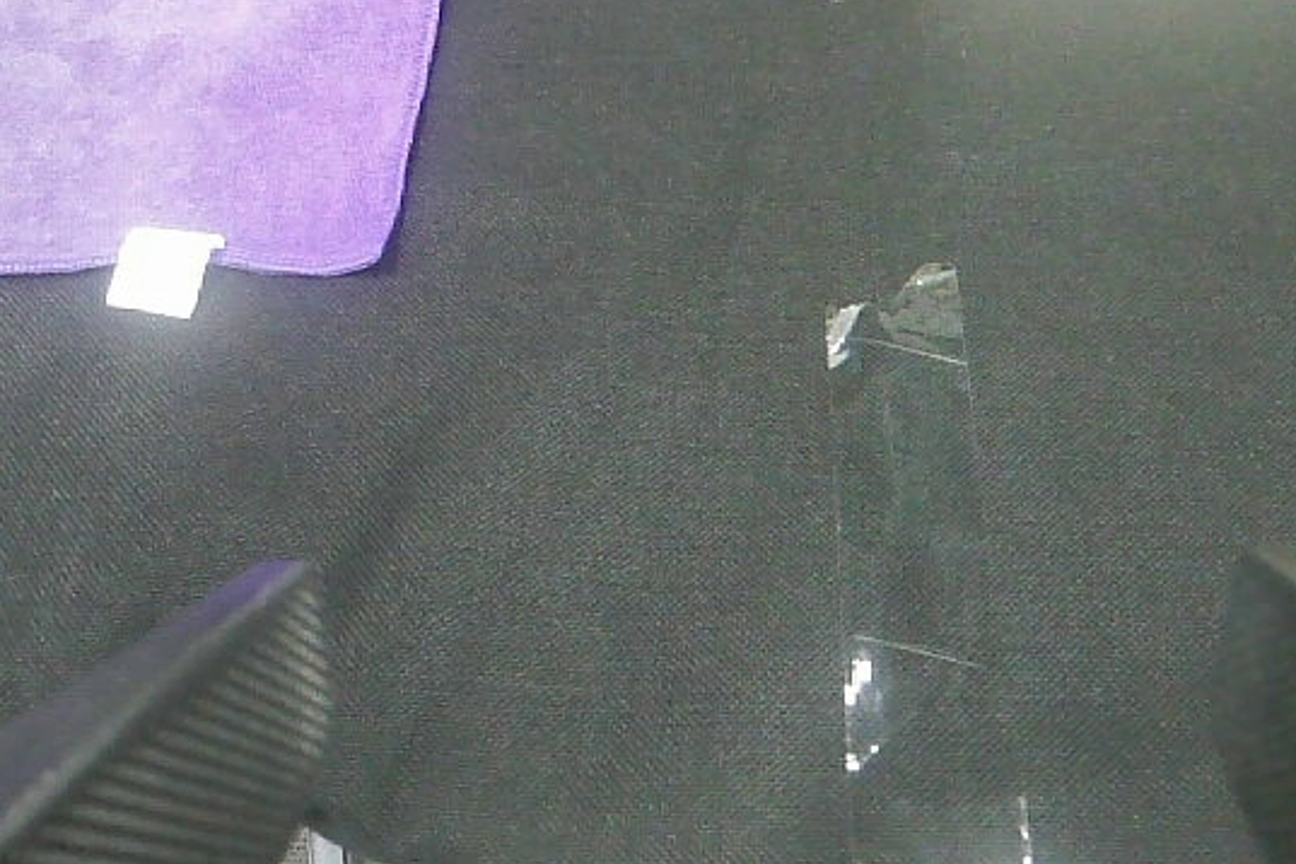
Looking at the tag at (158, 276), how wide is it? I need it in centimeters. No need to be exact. Approx. 3 cm.
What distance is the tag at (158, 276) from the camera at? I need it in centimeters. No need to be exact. Approx. 38 cm.
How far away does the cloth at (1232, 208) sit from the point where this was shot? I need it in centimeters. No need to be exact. Approx. 40 cm.
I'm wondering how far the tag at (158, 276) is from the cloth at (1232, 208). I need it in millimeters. Approx. 344 mm.
